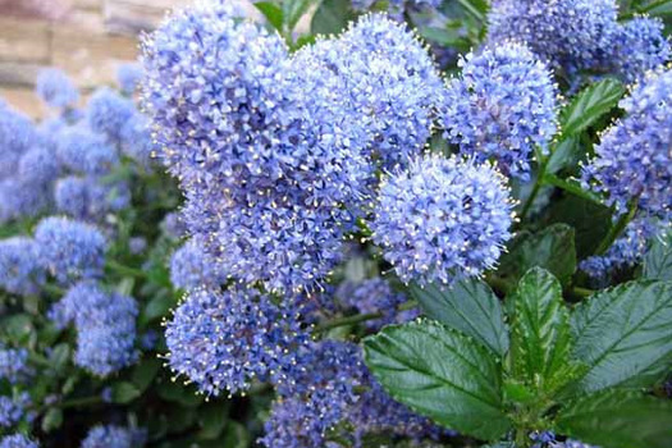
[request] I'd like to know the width of the round flower head at (233,339). Roughly is fine. Say it as you would aloud.
[reply] forty-three millimetres
[request] I'd like to know the width of the green leaf at (440,376). Roughly is fine. Say it as you would aloud.
[reply] twenty-four millimetres
[request] I'd like to know the width of the blue flower at (442,219). Roughly is fine. Say it as you would aloud.
[reply] thirty-nine millimetres
[request] I'd like to know the width of the blue flower cluster at (283,135). Roughly is fine. Say it as you would aloud.
[reply] seventy-eight millimetres
[request] Can you tell how far the blue flower at (442,219) is from the camera? Roughly is fine. Say it as you would aloud.
[reply] three hundred seventy-three millimetres
